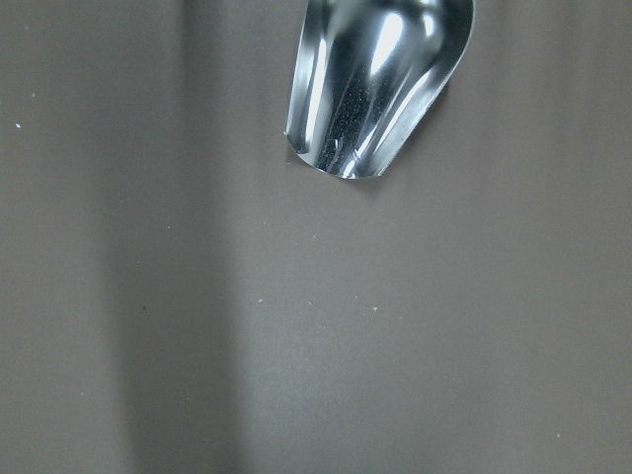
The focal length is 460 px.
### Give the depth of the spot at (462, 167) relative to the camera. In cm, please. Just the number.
31.3

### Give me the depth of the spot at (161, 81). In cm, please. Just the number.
30.0

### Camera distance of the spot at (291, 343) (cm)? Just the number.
33.2

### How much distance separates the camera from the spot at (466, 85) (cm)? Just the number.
30.3

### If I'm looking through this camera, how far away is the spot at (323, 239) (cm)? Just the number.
32.0

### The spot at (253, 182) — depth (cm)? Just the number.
31.2

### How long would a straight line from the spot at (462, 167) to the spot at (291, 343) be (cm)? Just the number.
17.3

